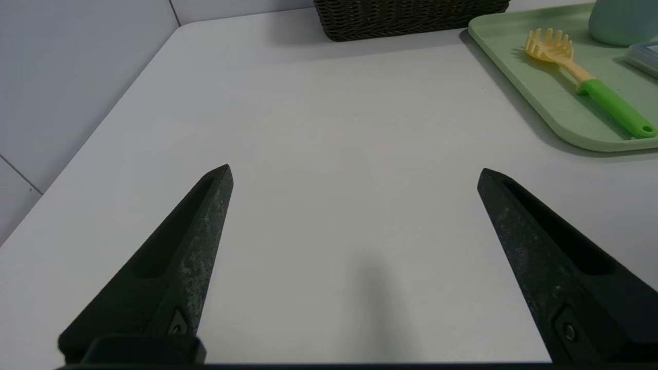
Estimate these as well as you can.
Estimate the distance between the camera and the spot at (466, 208). In cm, please. Just the number.
22.1
The spot at (289, 25) farther than the spot at (54, 328) by, in cm? Just the number.
30.8
How far from the camera would you say the spot at (176, 86) is, in cm? Just the number.
39.8
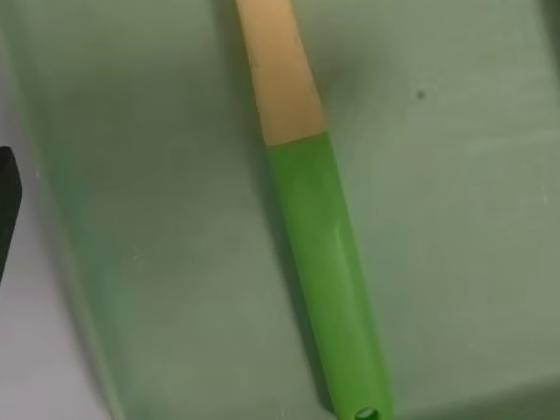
Estimate the distance between the camera and the spot at (524, 340). In cm, please. Just the number.
20.2
How far from the camera would you say the spot at (527, 25) is, in cm? Just the number.
18.3
